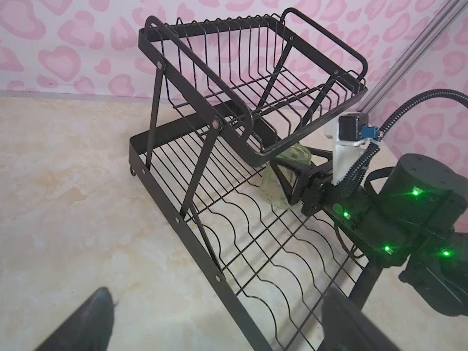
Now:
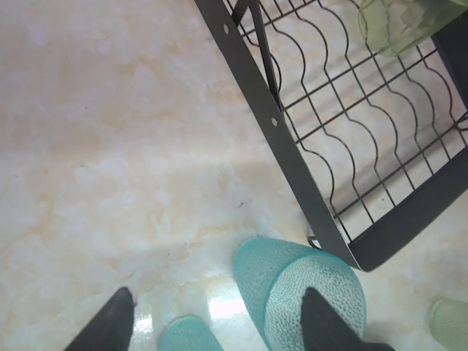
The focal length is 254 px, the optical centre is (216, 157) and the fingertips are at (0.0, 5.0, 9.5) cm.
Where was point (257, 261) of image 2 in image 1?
out of view
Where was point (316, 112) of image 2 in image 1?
[250, 264]
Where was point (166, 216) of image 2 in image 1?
out of view
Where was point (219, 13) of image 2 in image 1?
[171, 210]
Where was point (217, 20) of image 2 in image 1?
[170, 214]
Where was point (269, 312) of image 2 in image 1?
out of view
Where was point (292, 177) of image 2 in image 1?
[239, 321]
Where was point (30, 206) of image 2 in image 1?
out of view
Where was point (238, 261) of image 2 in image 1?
out of view
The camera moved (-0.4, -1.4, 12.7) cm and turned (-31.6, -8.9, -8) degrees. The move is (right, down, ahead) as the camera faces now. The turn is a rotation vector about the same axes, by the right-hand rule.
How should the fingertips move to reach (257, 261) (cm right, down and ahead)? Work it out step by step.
Same point in image 1: out of view, so can't triangulate
Depth by eye ~ 21.8 cm
Right of the camera ~ 3.6 cm
Down from the camera ~ 8.4 cm
From the fingertips = (right, down, depth) - fingertips = (3.6, 8.4, 21.8) - (0.0, 5.0, 9.5) = (3.6, 3.4, 12.3) cm
Between the fingers? no
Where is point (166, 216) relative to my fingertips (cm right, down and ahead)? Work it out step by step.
Same point in image 1: out of view, so can't triangulate
Depth by eye ~ 26.9 cm
Right of the camera ~ -5.3 cm
Down from the camera ~ 5.9 cm
From the fingertips = (right, down, depth) - fingertips = (-5.3, 5.9, 26.9) - (0.0, 5.0, 9.5) = (-5.3, 0.9, 17.4) cm
Between the fingers? no
